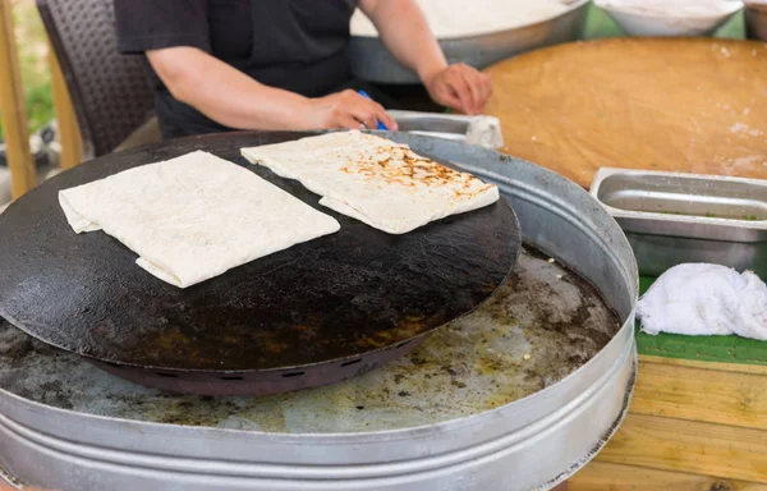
Question: Looking at this photo, what's the depth of the stainless steel tray seen at (688, 218)?
Answer: Around 1.45 m

Question: Which is closer: point (754, 371), the wooden post seen at (65, 116)?
Answer: Point (754, 371)

Question: what is distance of point (701, 370) to the camera
Answer: Around 1.42 m

Question: Length of the straight line joining the wooden post seen at (65, 116) and the stainless steel tray seen at (688, 218)?
Answer: Around 1.55 m

Question: Depth to point (751, 138), please.
Answer: Around 1.80 m

Question: From where this photo was taken, how far away is point (269, 44)?
Answer: Around 1.93 m

Question: Could you work out the distance between point (701, 370) and point (751, 138)?
Answer: Around 0.51 m

Question: Compute the norm of the vector from point (754, 371) to point (269, 44).
Answer: Around 0.92 m

